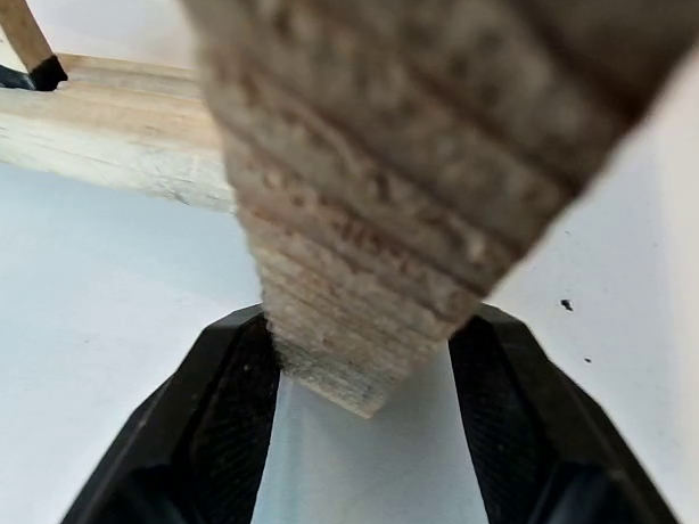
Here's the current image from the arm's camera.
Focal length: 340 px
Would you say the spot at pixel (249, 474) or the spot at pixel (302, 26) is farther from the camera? the spot at pixel (249, 474)
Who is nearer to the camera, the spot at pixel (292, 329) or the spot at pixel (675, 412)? the spot at pixel (292, 329)
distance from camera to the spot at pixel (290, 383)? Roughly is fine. around 9 cm
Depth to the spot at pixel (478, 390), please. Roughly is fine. around 7 cm
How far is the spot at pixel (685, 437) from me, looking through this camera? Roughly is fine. around 9 cm
